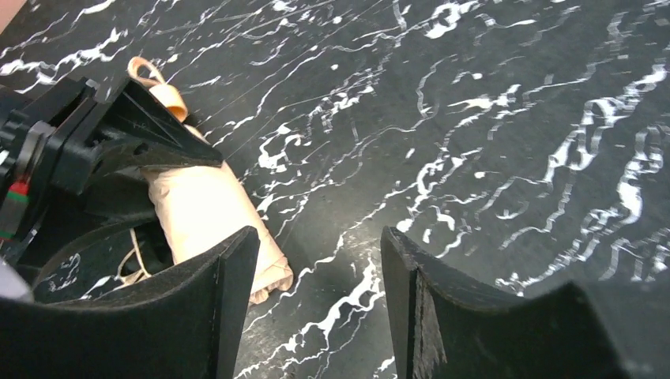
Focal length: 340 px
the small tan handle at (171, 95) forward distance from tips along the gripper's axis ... 5.9 inches
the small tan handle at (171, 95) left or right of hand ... left
